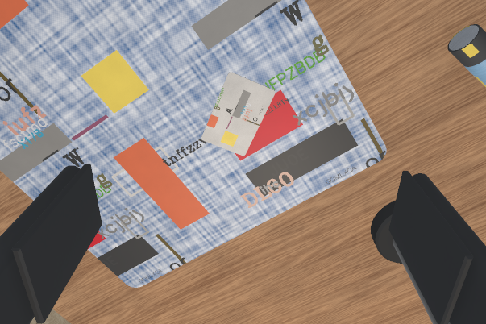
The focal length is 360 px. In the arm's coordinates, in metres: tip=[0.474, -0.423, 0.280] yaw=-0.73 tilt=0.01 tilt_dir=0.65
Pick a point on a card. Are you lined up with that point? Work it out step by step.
Card: pixel (238, 114)
Going straight down, the gripper lands at: (251, 38)
Gap right in the image ≈ -0.013 m
Gap up in the image ≈ -0.081 m
Image right, in the arm's axes = (cos(yaw), sin(yaw)) = (cos(-0.73), sin(-0.73)) = (0.745, -0.667)
Image up, in the arm's axes = (-sin(yaw), cos(yaw)) = (0.667, 0.745)
Move = gap right × image right + gap up × image up = -0.013 × (0.745, -0.667) + (-0.081) × (0.667, 0.745) = (-0.064, -0.052) m
New position = tip + move = (0.474, -0.423) + (-0.064, -0.052) = (0.410, -0.475) m
Distance to move = √((-0.064)² + (-0.052)²) = 0.082 m
Lined up (within 0.02 m)? 0.082 ≥ 0.02, so no
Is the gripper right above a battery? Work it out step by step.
Battery: pixel (482, 56)
Going straight down, the gripper lands at: (251, 38)
Gap right in the image ≈ 0.219 m
Gap up in the image ≈ -0.006 m
Image right, in the arm's axes = (cos(yaw), sin(yaw)) = (cos(-0.73), sin(-0.73)) = (0.745, -0.667)
Image up, in the arm's axes = (-sin(yaw), cos(yaw)) = (0.667, 0.745)
Move = gap right × image right + gap up × image up = 0.219 × (0.745, -0.667) + (-0.006) × (0.667, 0.745) = (0.159, -0.151) m
New position = tip + move = (0.474, -0.423) + (0.159, -0.151) = (0.633, -0.574) m
Distance to move = √(0.159² + (-0.151)²) = 0.219 m
Lined up (within 0.02 m)? 0.219 ≥ 0.02, so no
